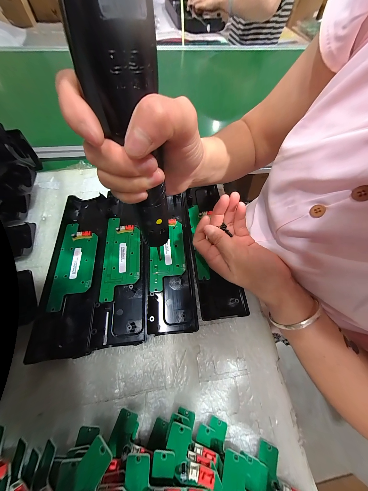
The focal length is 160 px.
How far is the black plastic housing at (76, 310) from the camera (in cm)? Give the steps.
Endpoints: (100, 195), (56, 360)
Physical size ≈ 26.1 cm
Size in the image = √((100 − 56)² + (360 − 195)²) = 171 px
Depth = focal length × physical size ÷ size in the image = 160 × 26.1 ÷ 171 = 24.4 cm
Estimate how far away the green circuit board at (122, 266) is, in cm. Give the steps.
Endpoints: (118, 218), (108, 302)
Physical size ≈ 13.2 cm
Size in the image = √((118 − 108)² + (302 − 218)²) = 85 px
Depth = focal length × physical size ÷ size in the image = 160 × 13.2 ÷ 85 = 24.8 cm
